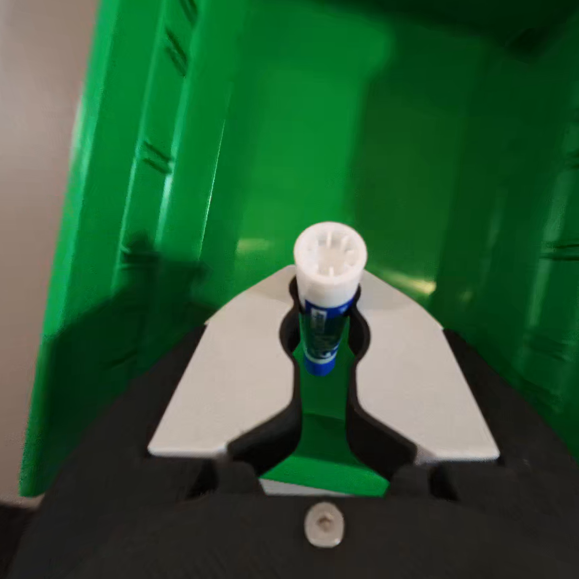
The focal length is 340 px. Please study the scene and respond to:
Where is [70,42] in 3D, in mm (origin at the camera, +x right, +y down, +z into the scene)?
(-130, -149, 222)

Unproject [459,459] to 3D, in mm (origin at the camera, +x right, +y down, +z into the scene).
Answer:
(32, 32, 60)

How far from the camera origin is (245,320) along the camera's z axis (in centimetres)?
10.0

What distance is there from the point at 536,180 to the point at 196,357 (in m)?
0.202

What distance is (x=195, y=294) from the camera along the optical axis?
0.224 meters

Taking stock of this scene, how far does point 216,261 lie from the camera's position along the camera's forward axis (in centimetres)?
22.3

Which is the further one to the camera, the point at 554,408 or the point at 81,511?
the point at 554,408

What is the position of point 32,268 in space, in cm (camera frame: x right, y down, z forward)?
(-15.9, -1.3, 23.3)

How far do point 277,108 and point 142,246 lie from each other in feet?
0.399

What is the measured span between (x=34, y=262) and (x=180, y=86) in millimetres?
149

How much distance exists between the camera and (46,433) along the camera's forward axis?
133 mm

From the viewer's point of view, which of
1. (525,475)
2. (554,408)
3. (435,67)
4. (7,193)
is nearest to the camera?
(525,475)

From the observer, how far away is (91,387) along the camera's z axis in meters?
0.151

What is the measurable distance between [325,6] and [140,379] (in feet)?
0.785

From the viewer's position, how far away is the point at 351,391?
0.248 feet

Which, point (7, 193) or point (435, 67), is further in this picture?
point (7, 193)

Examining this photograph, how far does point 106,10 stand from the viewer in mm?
120

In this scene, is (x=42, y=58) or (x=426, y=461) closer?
(x=426, y=461)

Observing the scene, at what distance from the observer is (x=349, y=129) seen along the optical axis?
8.35 inches

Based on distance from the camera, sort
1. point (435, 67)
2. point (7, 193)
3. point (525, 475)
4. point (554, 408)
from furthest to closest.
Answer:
point (7, 193)
point (435, 67)
point (554, 408)
point (525, 475)

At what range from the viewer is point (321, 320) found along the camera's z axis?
0.364ft

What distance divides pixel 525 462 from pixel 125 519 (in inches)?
2.75
